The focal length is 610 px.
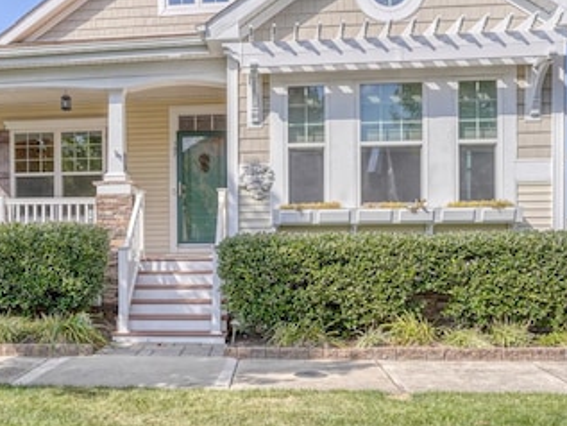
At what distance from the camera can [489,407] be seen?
4950mm

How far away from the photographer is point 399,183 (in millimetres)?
9114

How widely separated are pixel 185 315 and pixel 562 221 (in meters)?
5.25

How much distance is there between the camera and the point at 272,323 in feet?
24.1

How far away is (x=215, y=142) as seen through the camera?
11.0m

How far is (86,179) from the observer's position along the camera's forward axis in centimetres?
1111

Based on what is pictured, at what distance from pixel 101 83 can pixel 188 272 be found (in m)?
3.11

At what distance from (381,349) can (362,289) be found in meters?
0.77

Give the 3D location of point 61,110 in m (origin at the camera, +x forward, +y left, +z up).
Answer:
(10.70, 4.03, 1.88)

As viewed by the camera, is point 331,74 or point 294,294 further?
point 331,74

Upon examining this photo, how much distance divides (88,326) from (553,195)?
6495 millimetres

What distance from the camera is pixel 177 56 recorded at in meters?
8.84

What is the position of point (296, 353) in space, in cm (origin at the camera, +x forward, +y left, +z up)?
(685, -12, -158)

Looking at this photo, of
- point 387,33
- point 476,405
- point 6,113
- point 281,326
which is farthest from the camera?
point 6,113

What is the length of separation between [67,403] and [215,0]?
29.1 feet

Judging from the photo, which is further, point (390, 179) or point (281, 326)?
point (390, 179)

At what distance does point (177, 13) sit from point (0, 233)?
5868mm

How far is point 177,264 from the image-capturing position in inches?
350

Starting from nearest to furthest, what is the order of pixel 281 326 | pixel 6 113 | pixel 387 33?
pixel 281 326, pixel 387 33, pixel 6 113

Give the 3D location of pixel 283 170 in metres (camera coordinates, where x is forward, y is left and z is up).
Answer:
(8.98, 0.03, 0.60)

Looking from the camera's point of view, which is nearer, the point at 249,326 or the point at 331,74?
the point at 249,326

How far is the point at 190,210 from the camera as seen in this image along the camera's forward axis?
1090 cm

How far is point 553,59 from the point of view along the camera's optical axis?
899cm
